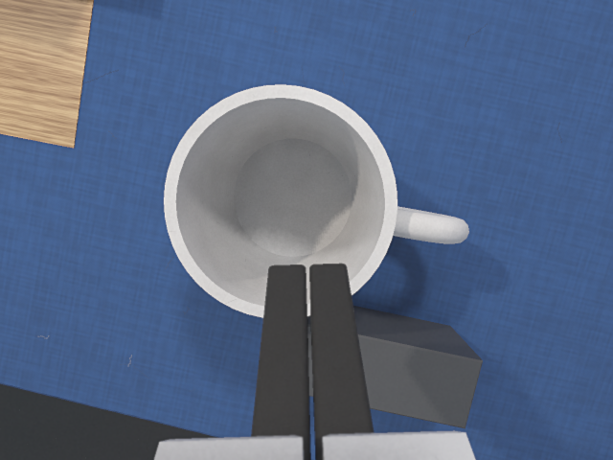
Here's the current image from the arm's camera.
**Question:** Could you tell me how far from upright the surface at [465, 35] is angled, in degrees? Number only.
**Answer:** 90

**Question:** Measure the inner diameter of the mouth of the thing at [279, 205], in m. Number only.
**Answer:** 0.070

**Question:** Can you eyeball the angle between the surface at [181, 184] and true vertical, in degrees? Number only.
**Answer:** 2

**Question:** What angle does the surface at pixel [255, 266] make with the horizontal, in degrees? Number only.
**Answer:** 85

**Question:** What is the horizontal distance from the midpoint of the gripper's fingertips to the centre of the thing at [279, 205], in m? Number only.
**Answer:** 0.022

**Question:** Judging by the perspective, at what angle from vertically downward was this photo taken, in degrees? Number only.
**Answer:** 6

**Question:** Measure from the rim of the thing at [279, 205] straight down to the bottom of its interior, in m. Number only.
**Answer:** 0.072

